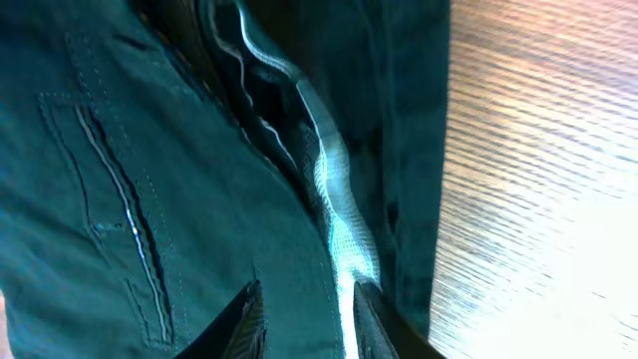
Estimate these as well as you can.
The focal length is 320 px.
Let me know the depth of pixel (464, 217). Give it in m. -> 0.128 m.
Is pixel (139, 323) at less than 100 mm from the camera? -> No.
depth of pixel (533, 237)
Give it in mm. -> 121 mm.
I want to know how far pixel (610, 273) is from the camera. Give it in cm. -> 11.6 cm.
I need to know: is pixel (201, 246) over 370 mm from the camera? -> No.
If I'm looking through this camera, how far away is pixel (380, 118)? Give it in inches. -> 5.0 in.
